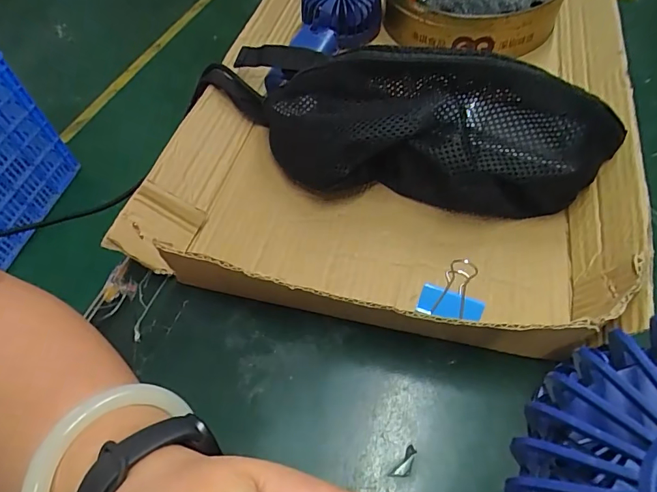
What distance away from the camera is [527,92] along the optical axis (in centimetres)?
29.6

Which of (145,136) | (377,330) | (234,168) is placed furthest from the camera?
(145,136)

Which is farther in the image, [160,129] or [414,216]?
[160,129]

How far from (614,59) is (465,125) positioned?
19.2 cm

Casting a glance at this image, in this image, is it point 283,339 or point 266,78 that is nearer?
point 283,339

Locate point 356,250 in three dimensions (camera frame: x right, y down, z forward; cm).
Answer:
(2.2, 0.3, 33.8)

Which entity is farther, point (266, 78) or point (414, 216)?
point (266, 78)

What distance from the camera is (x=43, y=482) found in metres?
0.18

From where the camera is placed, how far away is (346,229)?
34.9cm

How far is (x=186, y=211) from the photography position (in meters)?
0.34

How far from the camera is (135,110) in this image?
1.42 metres

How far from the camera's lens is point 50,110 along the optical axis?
1.54 meters

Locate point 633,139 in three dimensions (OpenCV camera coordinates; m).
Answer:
(0.229, -0.080, 0.326)

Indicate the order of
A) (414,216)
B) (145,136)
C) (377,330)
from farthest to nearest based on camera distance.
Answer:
(145,136), (414,216), (377,330)

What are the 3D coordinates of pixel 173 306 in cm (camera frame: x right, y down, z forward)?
(-11.3, 4.4, 31.8)

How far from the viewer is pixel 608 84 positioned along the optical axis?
1.263ft

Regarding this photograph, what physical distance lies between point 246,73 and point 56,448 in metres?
0.35

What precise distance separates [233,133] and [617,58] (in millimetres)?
354

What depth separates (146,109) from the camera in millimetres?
1436

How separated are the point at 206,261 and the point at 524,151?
0.23 metres

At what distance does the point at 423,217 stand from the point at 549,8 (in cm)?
26.6

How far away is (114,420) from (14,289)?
13.1 centimetres

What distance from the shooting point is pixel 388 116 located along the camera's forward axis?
0.35 metres
